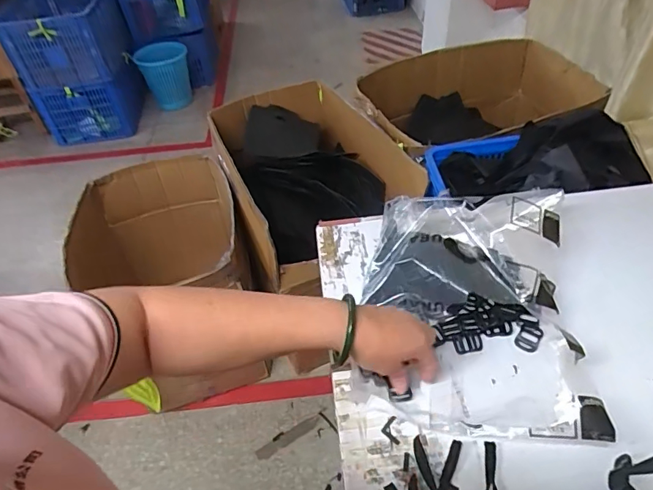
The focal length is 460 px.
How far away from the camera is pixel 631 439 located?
481 millimetres

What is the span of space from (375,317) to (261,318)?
120mm

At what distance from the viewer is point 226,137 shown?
4.269 feet

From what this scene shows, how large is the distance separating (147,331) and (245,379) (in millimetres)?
929

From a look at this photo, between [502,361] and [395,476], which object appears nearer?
[395,476]

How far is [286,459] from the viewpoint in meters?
1.20

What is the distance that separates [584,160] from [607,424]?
0.75 metres

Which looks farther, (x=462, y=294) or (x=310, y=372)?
(x=310, y=372)

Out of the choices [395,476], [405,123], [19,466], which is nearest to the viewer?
[19,466]

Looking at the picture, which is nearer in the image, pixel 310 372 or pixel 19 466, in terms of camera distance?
pixel 19 466

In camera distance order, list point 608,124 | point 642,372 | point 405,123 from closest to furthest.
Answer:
point 642,372, point 608,124, point 405,123

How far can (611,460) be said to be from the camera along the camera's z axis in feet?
1.54

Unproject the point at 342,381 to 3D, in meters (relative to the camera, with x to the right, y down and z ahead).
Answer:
(0.019, 0.163, 0.555)

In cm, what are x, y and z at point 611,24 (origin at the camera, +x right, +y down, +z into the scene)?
(74.0, -57.4, 120.9)

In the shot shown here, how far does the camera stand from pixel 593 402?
0.46 meters

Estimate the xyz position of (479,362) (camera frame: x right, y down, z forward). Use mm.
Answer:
(185, 142, 561)

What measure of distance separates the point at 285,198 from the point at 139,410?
0.71 meters

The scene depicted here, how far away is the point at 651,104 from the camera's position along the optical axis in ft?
3.64

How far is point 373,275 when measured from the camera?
25.63 inches

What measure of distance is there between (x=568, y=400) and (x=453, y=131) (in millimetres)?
1353

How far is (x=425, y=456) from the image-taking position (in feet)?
1.61

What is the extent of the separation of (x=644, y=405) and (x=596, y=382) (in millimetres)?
53

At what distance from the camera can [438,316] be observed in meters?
0.56
